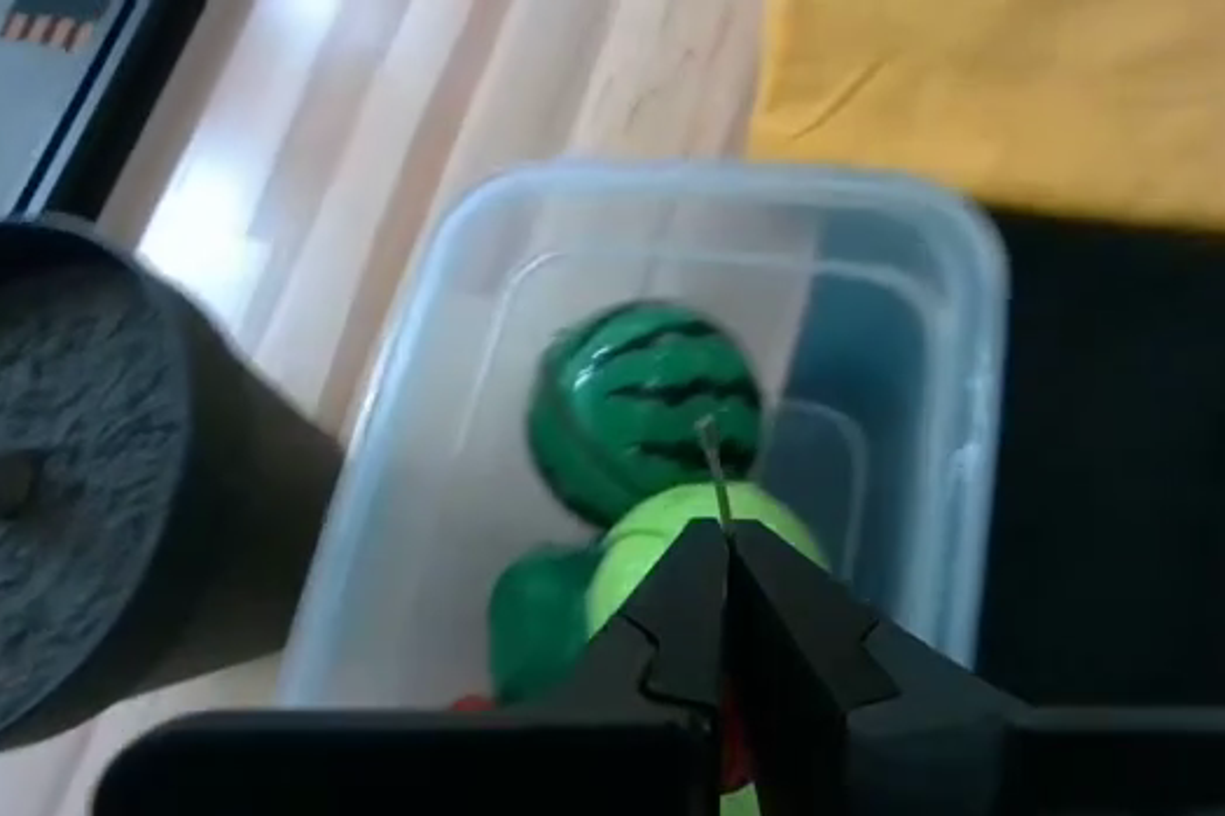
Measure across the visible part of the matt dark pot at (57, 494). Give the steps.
Actual size ~ 10.0 cm
Opposite edges: (128, 258), (128, 697)
Apparent size = 697 - 258 = 439 px
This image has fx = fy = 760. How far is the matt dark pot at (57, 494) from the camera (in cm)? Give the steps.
Depth = focal length * actual size / apparent size = 760 * 10.0 / 439 = 17.3 cm
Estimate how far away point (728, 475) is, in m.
0.18
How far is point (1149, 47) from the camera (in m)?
0.24
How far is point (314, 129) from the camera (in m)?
0.29
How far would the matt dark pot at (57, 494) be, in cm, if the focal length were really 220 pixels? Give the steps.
Depth = focal length * actual size / apparent size = 220 * 10.0 / 439 = 5.0 cm
